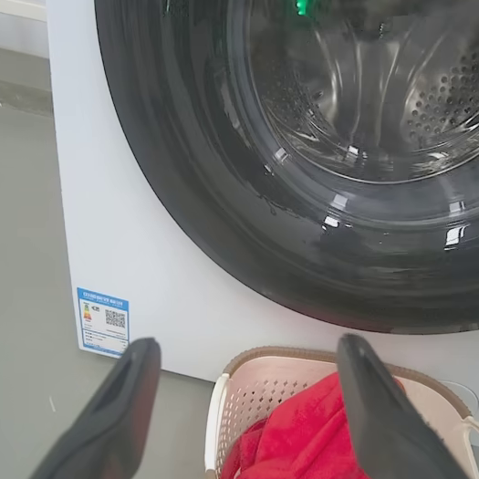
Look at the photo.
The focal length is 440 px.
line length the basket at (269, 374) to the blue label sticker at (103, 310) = 0.236 m.
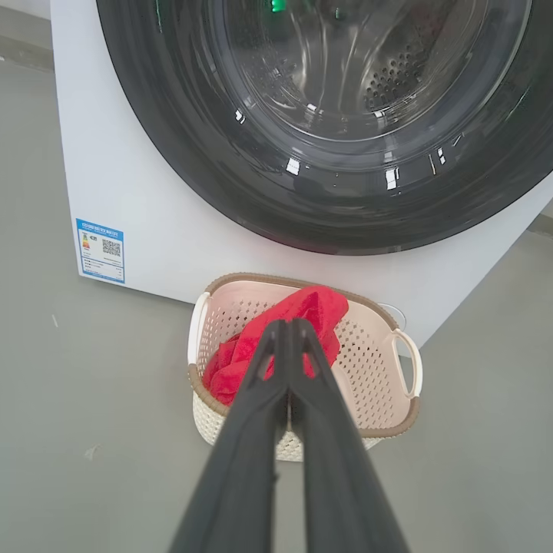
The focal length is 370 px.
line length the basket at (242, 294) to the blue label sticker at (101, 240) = 0.231 m.
